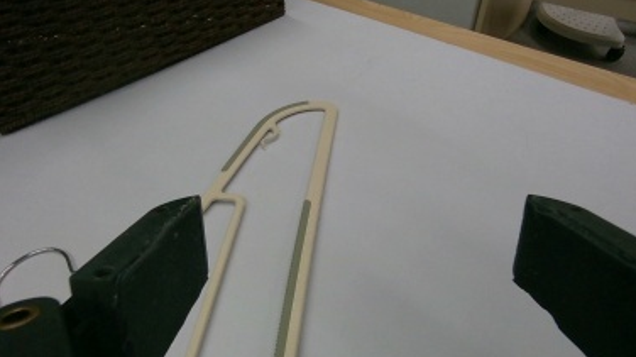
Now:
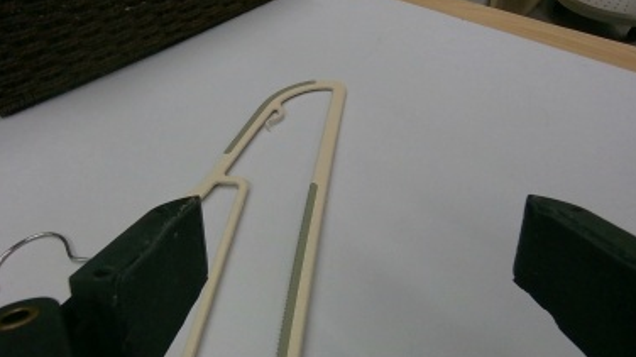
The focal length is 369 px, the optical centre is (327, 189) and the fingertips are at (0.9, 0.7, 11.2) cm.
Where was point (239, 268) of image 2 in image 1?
[236, 280]
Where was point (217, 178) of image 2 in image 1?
[214, 195]
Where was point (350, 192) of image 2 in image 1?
[343, 208]
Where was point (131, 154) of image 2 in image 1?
[129, 172]
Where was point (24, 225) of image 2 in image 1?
[25, 241]
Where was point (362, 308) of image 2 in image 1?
[357, 316]
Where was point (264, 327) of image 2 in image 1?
[261, 336]
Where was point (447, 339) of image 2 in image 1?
[441, 342]
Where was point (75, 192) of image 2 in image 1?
[75, 208]
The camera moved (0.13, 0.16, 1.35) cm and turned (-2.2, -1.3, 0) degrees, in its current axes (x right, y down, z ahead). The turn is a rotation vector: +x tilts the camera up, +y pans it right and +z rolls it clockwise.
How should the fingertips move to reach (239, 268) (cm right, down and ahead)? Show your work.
Match in image 1: (236, 280)
Lens distortion: small
With the camera's turn undone = (236, 280) rotated by (2.2, 1.3, 0) degrees = (246, 265)
Shift in x = 246 − 239 = 7 px, too small to triangulate
Estimated depth ≈ 22.8 cm
Right of the camera = (x − centre x) × depth ÷ focal length = (239 − 327) × 22.8 ÷ 369 = -5.4 cm
Down from the camera = (y − centre y) × depth ÷ focal length = (268 − 189) × 22.8 ÷ 369 = 4.9 cm
Offset = (right, down, depth) − fingertips = (-5.4, 4.9, 22.8) − (0.9, 0.7, 11.2) = (-6.3, 4.2, 11.6) cm
Between the fingers? no
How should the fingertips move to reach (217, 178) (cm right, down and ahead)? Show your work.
Match in image 1: (214, 195)
Lens distortion: small
With the camera's turn undone = (214, 195) rotated by (2.2, 1.3, 0) degrees = (223, 181)
Shift in x = 223 − 217 = 6 px, too small to triangulate
Estimated depth ≈ 27.4 cm
Right of the camera = (x − centre x) × depth ÷ focal length = (217 − 327) × 27.4 ÷ 369 = -8.2 cm
Down from the camera = (y − centre y) × depth ÷ focal length = (178 − 189) × 27.4 ÷ 369 = -0.8 cm
Offset = (right, down, depth) − fingertips = (-8.2, -0.8, 27.4) − (0.9, 0.7, 11.2) = (-9.1, -1.5, 16.2) cm
Between the fingers? no
